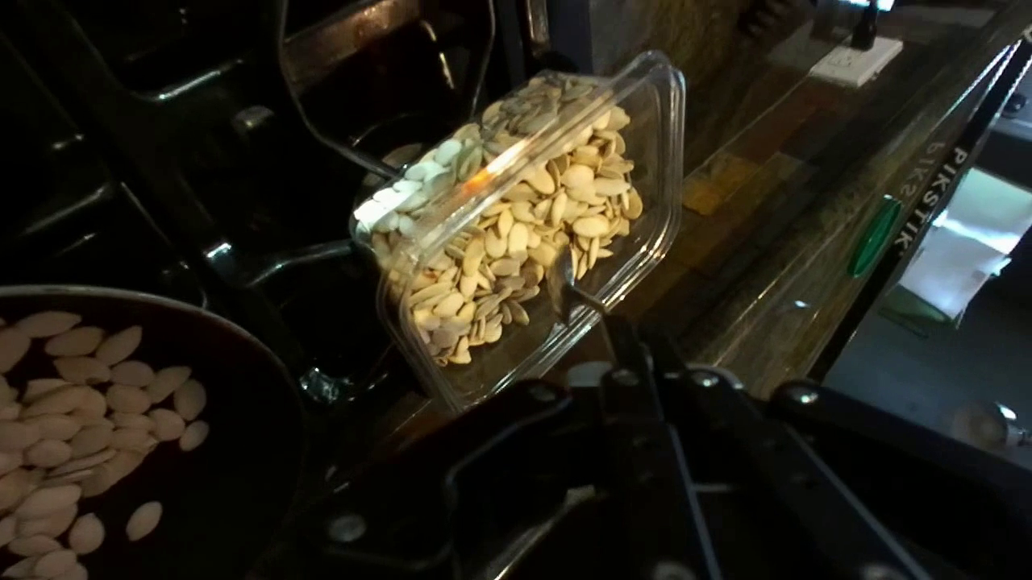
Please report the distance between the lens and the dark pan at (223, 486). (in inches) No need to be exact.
11in, roughly.
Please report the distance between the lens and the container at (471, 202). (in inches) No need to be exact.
10in, roughly.
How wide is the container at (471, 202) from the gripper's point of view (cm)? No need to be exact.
Around 18cm, I'd say.
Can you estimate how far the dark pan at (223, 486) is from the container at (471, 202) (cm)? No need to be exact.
My estimate is 18cm.
